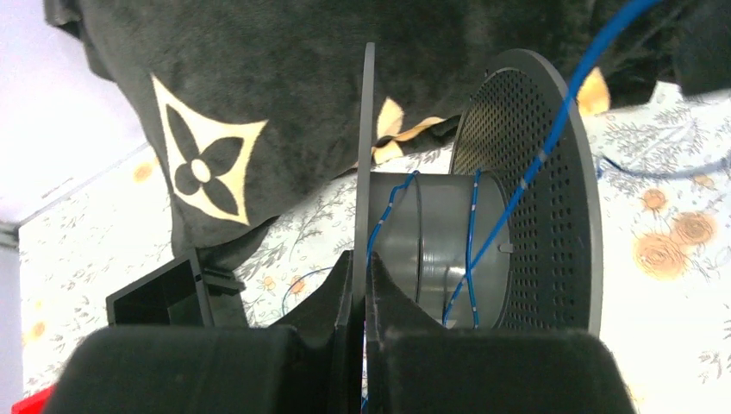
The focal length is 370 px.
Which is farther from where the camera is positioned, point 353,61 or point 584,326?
point 353,61

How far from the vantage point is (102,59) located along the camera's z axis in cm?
36.2

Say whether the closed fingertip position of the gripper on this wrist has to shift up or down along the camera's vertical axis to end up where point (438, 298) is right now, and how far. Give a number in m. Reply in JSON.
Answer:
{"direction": "down", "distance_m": 0.019}

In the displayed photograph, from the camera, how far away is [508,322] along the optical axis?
151 millimetres

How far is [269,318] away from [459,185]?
0.322 metres

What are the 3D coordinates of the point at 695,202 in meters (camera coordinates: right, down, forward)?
(0.306, -0.008, 0.342)

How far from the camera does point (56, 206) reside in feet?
1.919

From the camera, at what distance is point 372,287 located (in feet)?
0.340

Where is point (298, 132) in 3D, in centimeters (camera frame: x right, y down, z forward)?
(-6.3, -7.2, 33.8)

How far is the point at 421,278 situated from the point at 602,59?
0.333m

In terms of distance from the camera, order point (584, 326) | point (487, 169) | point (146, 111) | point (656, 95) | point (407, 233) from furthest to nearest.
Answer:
1. point (656, 95)
2. point (146, 111)
3. point (487, 169)
4. point (407, 233)
5. point (584, 326)

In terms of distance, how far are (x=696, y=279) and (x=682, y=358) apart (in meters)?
0.069

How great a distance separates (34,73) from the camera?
448 millimetres

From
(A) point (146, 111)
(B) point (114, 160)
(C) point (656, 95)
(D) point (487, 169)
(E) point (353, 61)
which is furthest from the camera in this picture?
(B) point (114, 160)

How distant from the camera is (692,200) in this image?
0.343 metres

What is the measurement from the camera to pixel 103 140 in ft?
1.831

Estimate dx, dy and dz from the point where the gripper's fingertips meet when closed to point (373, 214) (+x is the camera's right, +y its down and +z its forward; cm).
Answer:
(0.5, -1.7, 1.2)

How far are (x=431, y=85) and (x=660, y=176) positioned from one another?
0.794ft

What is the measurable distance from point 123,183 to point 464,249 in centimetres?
57.9

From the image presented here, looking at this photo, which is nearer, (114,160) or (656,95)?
(656,95)

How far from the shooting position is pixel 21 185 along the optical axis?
1.847 ft

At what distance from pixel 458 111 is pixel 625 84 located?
6.64 inches

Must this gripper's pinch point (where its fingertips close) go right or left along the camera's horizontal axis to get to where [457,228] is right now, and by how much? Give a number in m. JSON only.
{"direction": "right", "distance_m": 0.041}

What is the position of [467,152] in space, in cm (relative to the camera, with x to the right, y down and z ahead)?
(6.0, -3.5, 22.1)

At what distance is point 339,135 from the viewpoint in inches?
13.78

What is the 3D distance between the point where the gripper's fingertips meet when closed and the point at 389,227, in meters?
0.020

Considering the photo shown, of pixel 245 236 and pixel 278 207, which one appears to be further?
pixel 245 236
